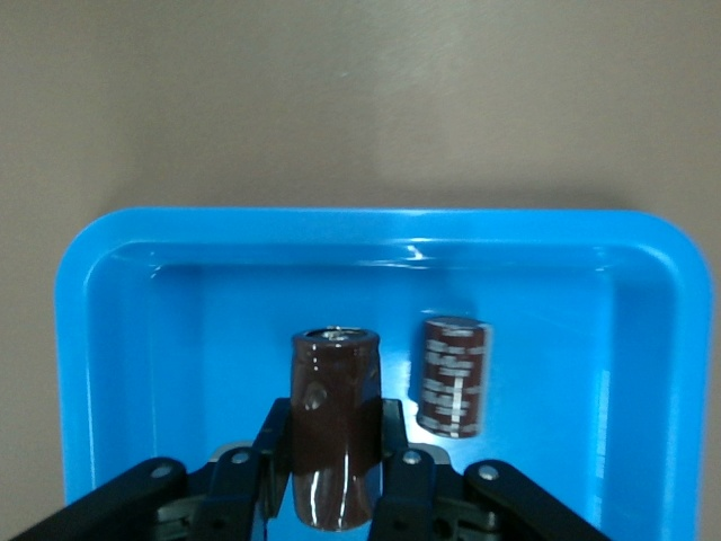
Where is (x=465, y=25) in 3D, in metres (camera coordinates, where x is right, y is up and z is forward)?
(0.045, 0.111, 0.192)

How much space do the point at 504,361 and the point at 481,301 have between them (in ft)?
0.100

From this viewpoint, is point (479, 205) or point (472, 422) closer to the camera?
point (472, 422)

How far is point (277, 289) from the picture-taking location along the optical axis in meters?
0.199

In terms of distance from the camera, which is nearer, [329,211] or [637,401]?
[329,211]

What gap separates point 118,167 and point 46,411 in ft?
0.400

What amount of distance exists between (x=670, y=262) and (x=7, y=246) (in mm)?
287

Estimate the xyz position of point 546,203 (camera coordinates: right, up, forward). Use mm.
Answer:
(83, 33, 198)

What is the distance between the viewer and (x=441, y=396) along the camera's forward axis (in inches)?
7.00

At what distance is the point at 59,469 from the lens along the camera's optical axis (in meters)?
0.210

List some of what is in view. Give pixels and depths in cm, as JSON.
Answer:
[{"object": "dark brown cylindrical electrolytic capacitor", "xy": [335, 440], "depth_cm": 13.9}]

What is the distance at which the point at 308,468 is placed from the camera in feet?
0.462

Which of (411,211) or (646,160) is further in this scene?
(646,160)

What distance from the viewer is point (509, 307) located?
0.658ft

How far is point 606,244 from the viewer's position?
168 mm

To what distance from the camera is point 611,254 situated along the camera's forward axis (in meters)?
0.177

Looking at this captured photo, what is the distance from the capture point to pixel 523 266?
198 millimetres

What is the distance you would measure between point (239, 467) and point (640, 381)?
0.565 feet
